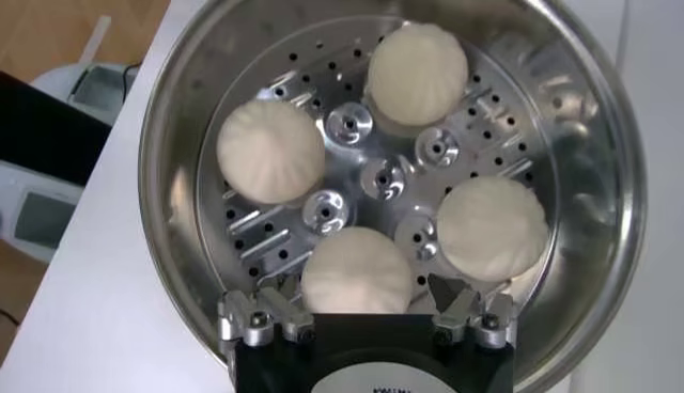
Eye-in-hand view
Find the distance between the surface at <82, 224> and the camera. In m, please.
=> 0.397
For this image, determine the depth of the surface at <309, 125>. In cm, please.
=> 24.5
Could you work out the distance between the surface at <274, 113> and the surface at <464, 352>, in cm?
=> 17.9
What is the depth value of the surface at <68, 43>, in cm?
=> 124.0
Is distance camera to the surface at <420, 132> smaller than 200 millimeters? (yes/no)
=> no
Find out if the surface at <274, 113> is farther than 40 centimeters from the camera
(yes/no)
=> no
